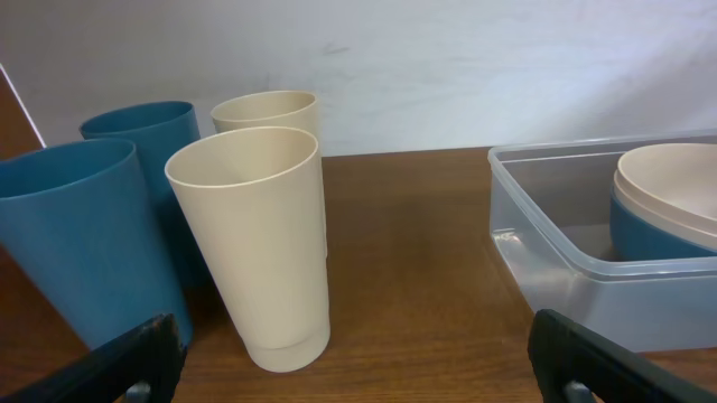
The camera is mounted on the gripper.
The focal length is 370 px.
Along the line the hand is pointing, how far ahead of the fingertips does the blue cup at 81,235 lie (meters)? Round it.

0.11

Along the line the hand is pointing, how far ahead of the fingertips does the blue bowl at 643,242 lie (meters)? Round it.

0.18

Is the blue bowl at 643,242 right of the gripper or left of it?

right

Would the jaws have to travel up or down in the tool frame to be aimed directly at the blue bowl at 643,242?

down

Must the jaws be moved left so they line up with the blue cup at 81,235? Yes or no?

Yes.

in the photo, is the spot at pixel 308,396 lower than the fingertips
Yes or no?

Yes.

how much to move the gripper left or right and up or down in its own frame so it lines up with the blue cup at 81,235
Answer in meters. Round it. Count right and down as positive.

-0.16, 0.04

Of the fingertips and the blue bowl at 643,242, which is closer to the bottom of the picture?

The fingertips.

